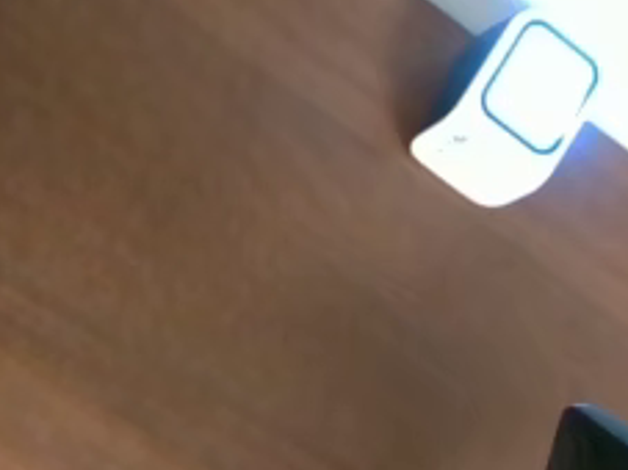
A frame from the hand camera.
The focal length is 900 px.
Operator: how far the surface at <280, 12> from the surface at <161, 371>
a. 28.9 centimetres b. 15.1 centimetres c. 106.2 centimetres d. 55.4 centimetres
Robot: a
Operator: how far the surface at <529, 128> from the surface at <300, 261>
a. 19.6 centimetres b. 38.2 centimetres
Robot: a
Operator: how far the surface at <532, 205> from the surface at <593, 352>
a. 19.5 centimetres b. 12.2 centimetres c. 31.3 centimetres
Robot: b
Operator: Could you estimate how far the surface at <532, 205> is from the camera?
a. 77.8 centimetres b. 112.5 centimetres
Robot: a
